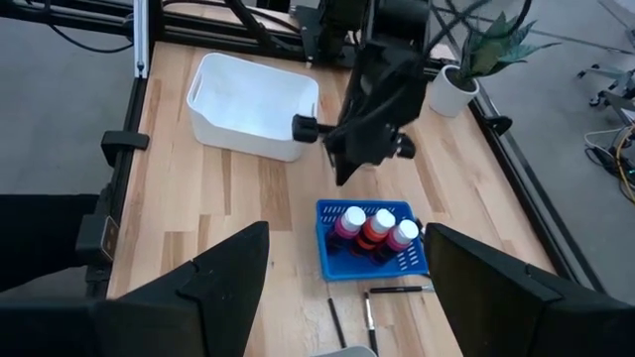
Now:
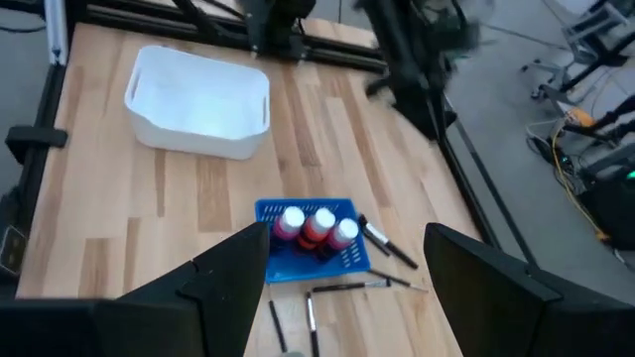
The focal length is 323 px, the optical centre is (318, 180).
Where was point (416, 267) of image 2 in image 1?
hidden
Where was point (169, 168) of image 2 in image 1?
[234, 168]
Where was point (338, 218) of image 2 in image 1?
[398, 220]
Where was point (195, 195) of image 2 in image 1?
[258, 196]
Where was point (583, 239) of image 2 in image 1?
out of view
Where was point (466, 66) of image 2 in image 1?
[520, 74]
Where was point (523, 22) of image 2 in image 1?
[579, 26]
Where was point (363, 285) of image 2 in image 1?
[420, 288]
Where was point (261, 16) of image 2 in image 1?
[314, 29]
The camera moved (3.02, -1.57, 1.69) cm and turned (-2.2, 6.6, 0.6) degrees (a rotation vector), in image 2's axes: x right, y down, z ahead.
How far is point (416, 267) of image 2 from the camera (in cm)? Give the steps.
Same point in image 1: hidden, so can't triangulate
Depth ≈ 54.9 cm
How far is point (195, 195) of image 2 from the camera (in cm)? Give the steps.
Same point in image 1: (258, 196)
Lens distortion: small
Corrected for the turn = (258, 196) rotated by (2.2, -6.6, -0.6) degrees = (219, 185)
Disparity in x = 219 - 195 = 24 px
Pixels from centre = 219 - 318 = -99 px
Depth = (focal length · move right - pixels from centre · move ahead) / disparity = (323 · 3.02 - (-99) · 1.69) / 24 = (975.46 - (-167.31)) / 24 = 1142.77 / 24 = 47.6 cm
